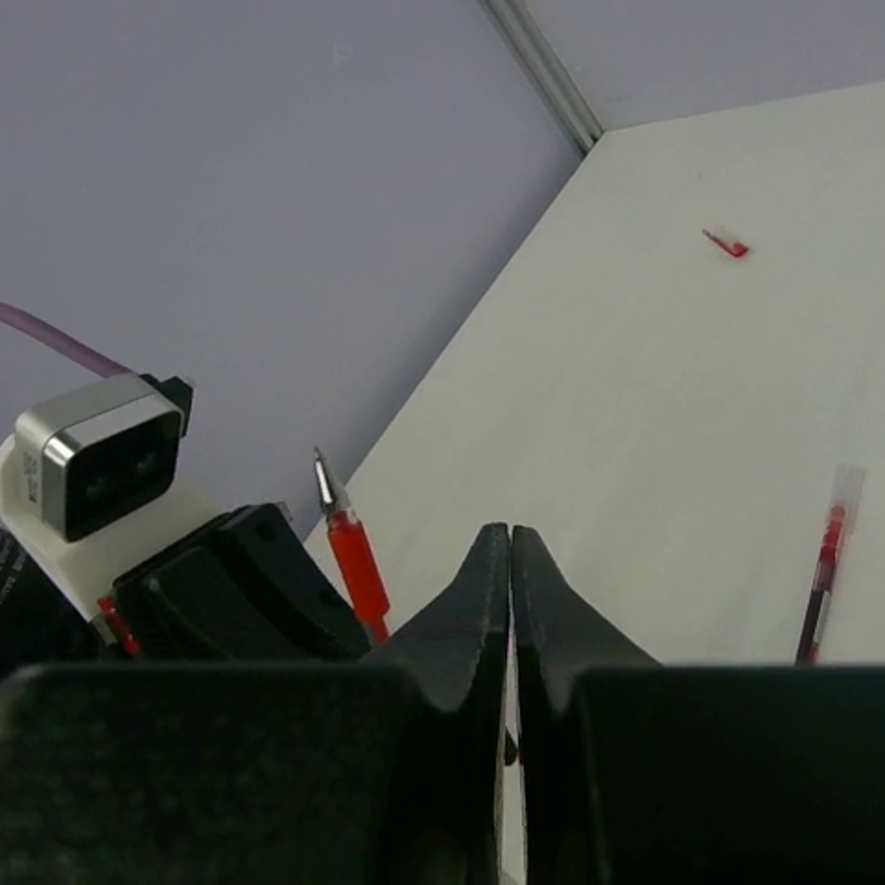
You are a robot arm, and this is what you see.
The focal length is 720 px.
Where does the red pen near (345,530) sit laterally compared with the fingertips? Reply in plain English. Answer: Close to 4.6 cm left.
Is the red pen near (345,530) beyond where the jaws end up after a 2 cm advance along their pointing direction? Answer: Yes
